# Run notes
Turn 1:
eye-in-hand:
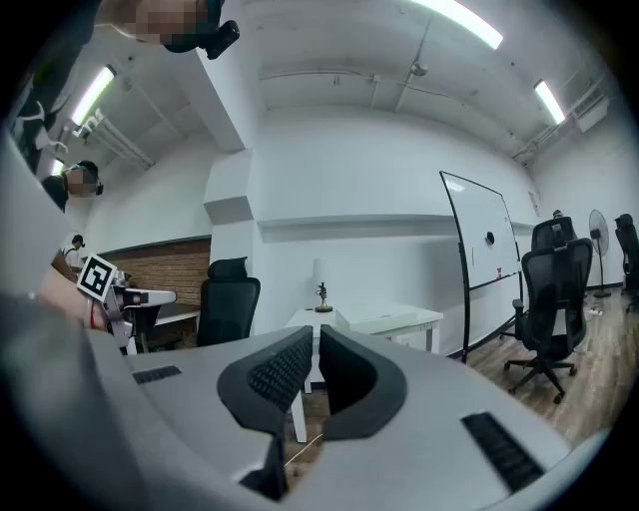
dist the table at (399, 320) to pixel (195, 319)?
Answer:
Around 181 centimeters.
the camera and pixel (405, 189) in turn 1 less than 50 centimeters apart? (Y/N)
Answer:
N
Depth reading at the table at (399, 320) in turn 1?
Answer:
Depth: 56 centimeters.
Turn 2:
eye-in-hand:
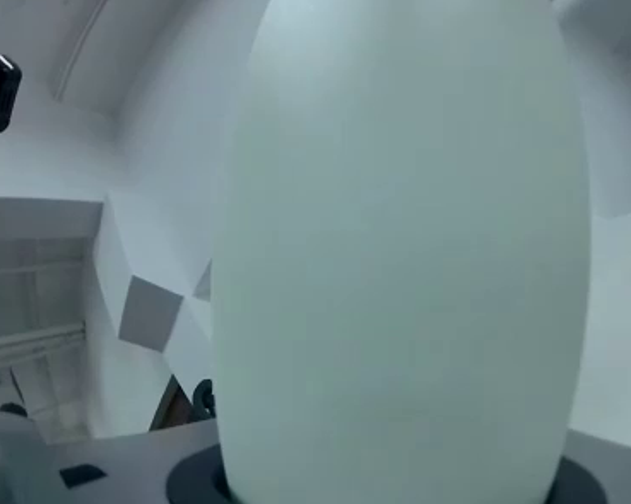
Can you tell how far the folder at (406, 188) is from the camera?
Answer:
Looks like 5 centimeters.
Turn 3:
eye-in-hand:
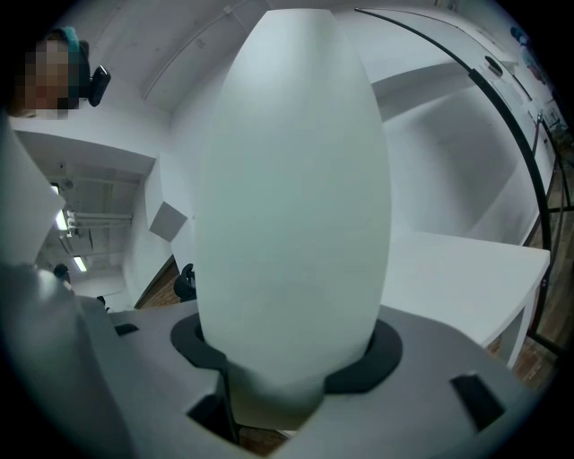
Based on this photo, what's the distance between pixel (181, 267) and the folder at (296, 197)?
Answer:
I'd say 125 centimeters.
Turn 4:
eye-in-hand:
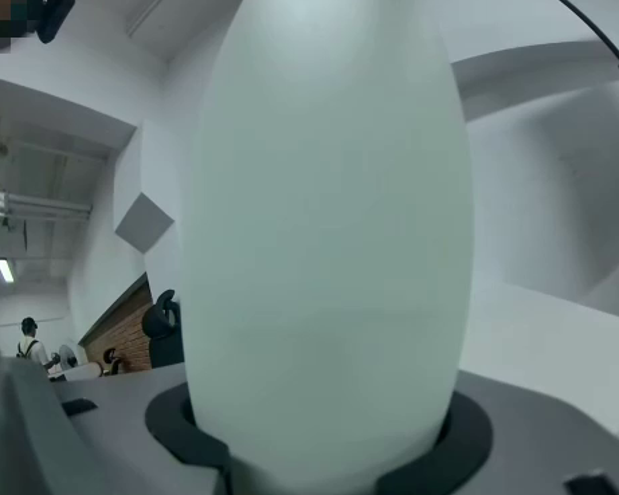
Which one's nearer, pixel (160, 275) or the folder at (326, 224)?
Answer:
The nearer one is the folder at (326, 224).
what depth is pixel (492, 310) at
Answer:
The camera is 50 centimeters from pixel (492, 310).
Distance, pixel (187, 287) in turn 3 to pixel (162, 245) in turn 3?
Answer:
That's roughly 89 centimeters.
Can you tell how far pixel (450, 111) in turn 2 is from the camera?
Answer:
I'd estimate 5 centimeters.
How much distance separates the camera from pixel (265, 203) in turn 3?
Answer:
It's about 5 centimeters away.
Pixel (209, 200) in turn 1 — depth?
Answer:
104 centimeters.
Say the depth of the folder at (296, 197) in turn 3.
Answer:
It's about 5 centimeters away.
